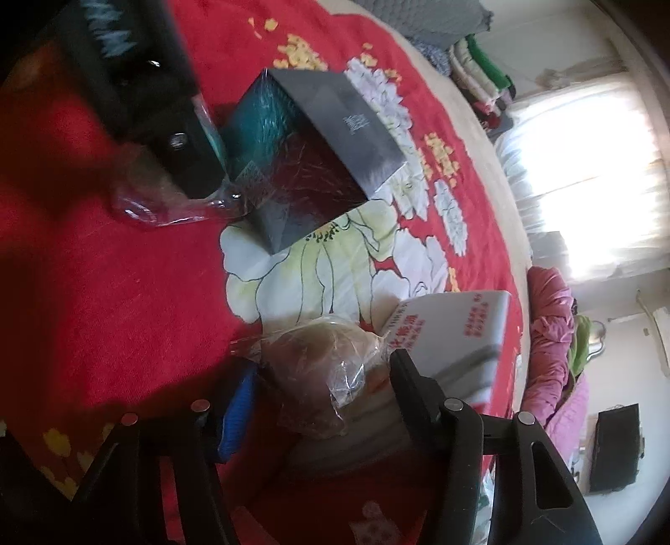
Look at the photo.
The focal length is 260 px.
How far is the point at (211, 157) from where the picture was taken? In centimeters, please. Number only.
7.9

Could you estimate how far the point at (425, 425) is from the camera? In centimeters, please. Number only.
6.6

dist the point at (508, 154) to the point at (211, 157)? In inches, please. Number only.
107.8

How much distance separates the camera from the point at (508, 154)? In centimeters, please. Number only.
179.1

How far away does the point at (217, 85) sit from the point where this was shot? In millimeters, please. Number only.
112

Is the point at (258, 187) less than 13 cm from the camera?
yep

